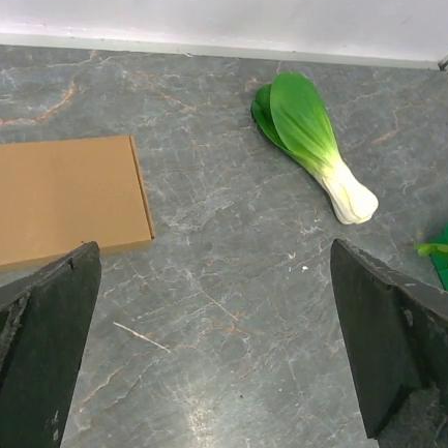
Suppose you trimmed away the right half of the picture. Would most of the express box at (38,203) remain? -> yes
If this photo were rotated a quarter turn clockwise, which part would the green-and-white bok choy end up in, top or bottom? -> bottom
